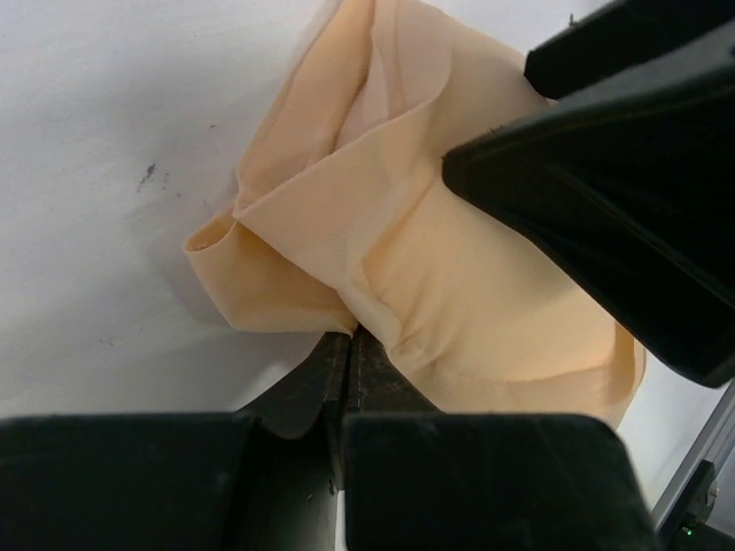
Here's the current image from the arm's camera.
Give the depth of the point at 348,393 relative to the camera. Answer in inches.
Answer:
~3.5in
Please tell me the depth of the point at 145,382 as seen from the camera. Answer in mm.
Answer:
~127mm
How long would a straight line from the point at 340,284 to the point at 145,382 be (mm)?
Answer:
~63mm
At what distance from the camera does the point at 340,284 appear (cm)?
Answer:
~12.3cm
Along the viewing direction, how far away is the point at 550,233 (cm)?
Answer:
~10.8cm
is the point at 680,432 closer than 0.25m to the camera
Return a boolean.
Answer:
false
